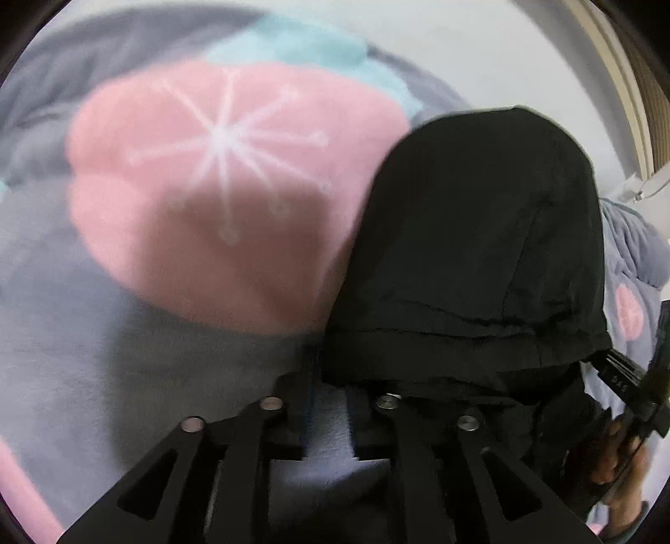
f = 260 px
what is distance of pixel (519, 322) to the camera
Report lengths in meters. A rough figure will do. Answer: 0.11m.
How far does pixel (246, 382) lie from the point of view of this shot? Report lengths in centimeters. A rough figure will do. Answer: 10cm.
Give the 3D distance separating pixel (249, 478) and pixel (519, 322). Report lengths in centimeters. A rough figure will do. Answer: 14cm.
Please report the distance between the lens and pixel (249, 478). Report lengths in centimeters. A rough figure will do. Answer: 5cm.
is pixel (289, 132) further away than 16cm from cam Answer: No.
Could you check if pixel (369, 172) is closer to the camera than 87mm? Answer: No.
